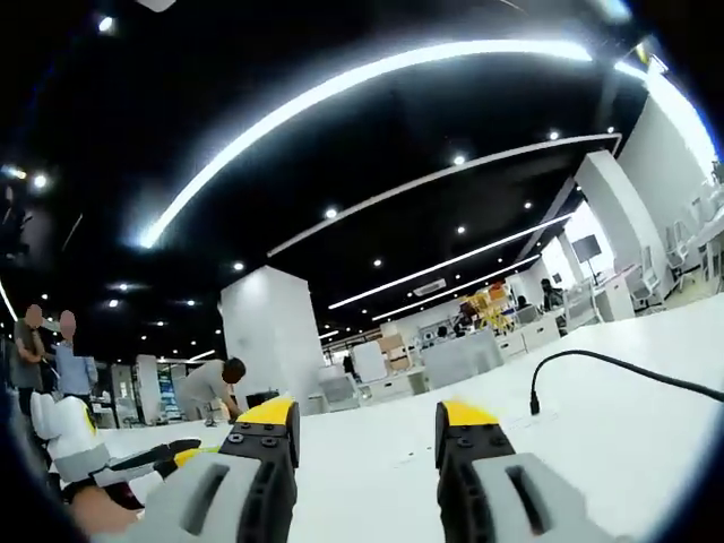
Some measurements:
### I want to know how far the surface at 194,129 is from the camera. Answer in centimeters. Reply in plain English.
The surface at 194,129 lies at roughly 142.3 centimeters from the camera.

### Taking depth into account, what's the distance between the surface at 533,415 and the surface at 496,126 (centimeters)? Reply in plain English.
As the crow flies, the surface at 533,415 to the surface at 496,126 is 329.4 centimeters.

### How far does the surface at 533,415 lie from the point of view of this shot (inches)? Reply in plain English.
From where the picture was taken, the surface at 533,415 is about 11.8 inches away.

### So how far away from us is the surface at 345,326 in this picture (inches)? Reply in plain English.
The camera sees the surface at 345,326 at a depth of 214.2 inches.

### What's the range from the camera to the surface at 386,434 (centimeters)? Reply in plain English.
The estimated depth of the surface at 386,434 from the camera is 52.2 centimeters.

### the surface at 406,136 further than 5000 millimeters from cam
No.

